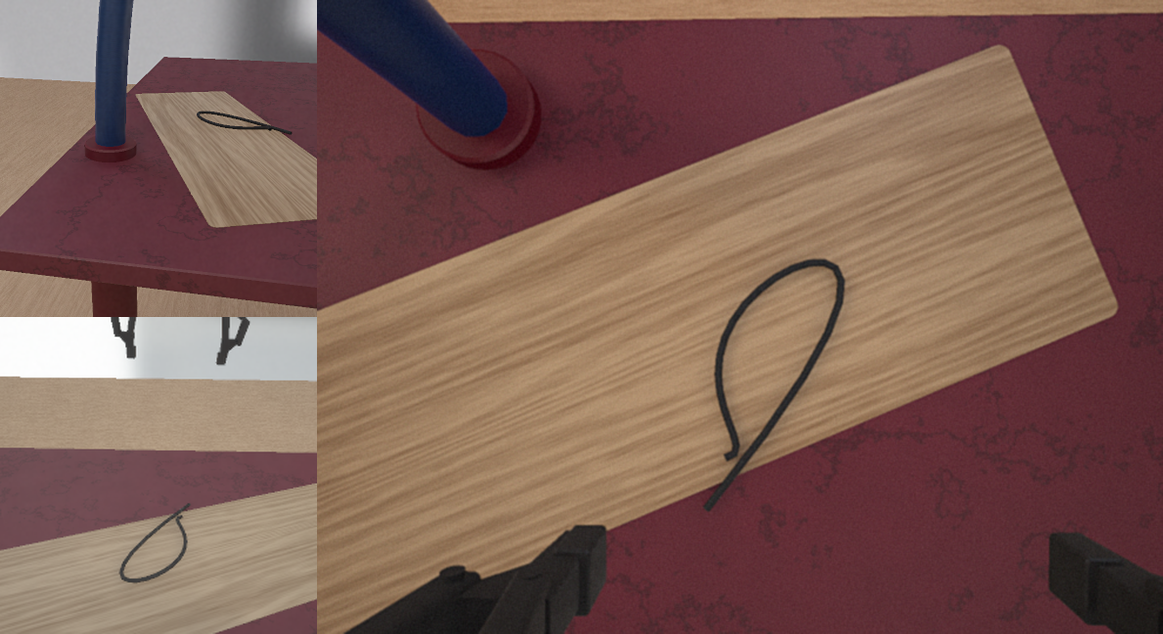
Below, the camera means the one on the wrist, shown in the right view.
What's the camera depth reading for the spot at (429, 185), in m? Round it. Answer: Approximately 0.42 m.
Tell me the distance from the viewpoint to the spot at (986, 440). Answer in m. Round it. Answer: Somewhere near 0.43 m.
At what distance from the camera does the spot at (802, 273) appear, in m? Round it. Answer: The depth is 0.43 m.
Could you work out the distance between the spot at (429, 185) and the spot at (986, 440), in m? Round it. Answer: 0.50 m
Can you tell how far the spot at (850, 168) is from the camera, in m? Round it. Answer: 0.43 m or so.
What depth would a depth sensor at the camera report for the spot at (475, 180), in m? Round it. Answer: The depth is 0.42 m.
